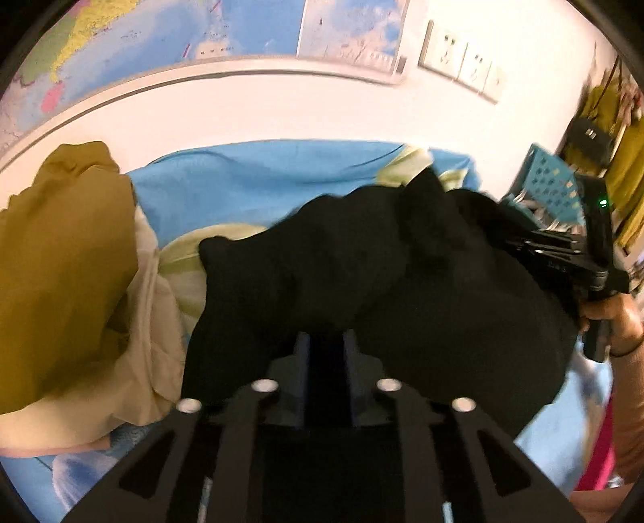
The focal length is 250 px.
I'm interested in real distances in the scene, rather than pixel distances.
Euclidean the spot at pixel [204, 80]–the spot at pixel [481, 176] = 63 centimetres
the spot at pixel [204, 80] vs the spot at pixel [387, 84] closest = the spot at pixel [204, 80]
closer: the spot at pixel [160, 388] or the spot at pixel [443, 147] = the spot at pixel [160, 388]
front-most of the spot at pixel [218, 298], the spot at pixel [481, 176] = the spot at pixel [218, 298]
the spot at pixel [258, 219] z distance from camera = 26 centimetres
